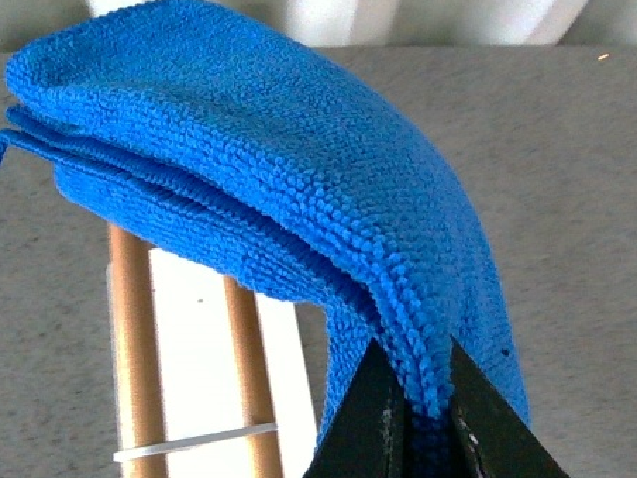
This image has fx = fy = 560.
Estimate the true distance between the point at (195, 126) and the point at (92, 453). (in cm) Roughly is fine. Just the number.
27

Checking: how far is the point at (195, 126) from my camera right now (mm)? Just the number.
115

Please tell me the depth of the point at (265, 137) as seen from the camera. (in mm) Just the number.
109

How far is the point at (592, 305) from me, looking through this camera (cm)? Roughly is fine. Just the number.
38

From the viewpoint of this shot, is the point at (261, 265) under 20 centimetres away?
Yes

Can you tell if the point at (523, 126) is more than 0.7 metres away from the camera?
No

